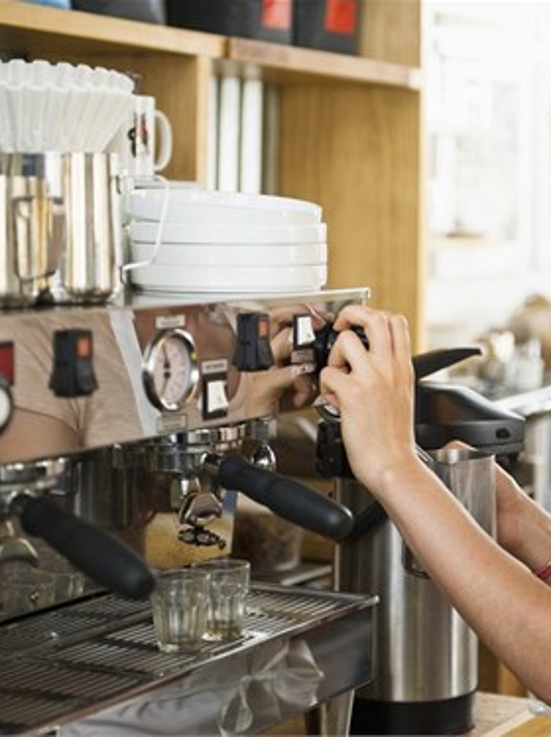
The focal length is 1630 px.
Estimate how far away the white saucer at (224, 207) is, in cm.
145.7
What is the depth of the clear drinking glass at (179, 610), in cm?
151.8
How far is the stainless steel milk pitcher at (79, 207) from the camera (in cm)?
129.6
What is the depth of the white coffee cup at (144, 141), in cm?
175.6
